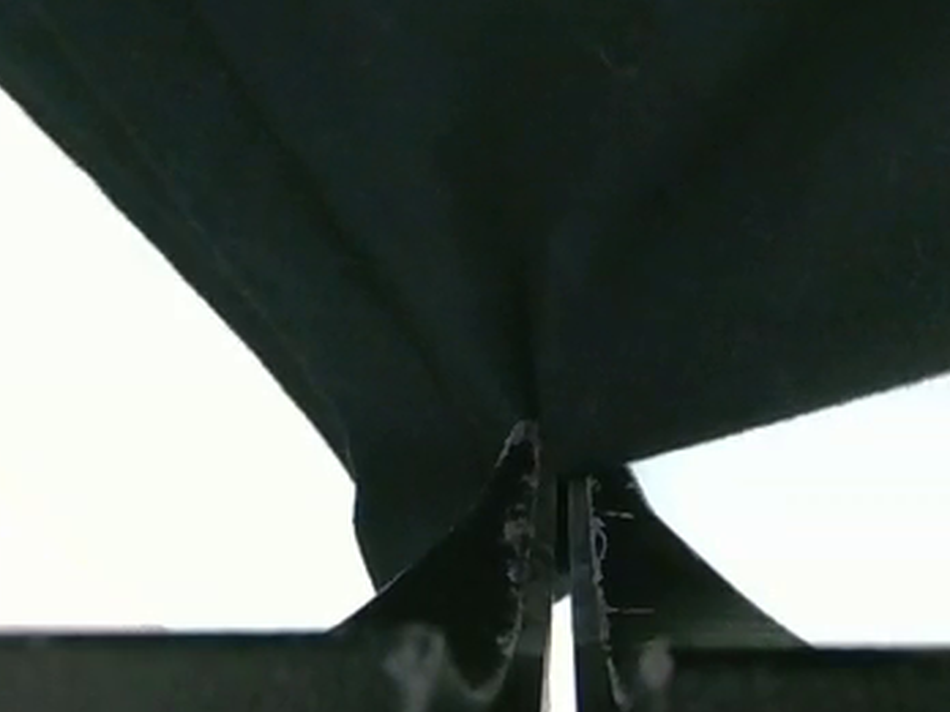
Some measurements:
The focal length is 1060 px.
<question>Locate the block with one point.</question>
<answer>not in view</answer>
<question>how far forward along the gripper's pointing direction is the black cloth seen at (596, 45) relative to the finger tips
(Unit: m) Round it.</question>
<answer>0.03 meters</answer>
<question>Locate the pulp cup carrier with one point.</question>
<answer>not found</answer>
